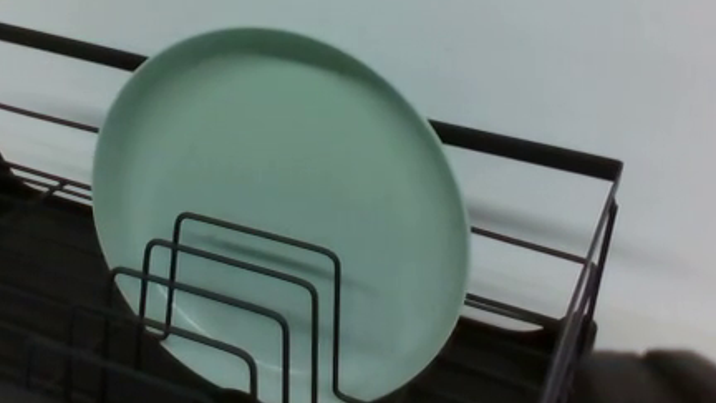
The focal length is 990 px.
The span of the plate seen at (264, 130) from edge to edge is 176 mm.
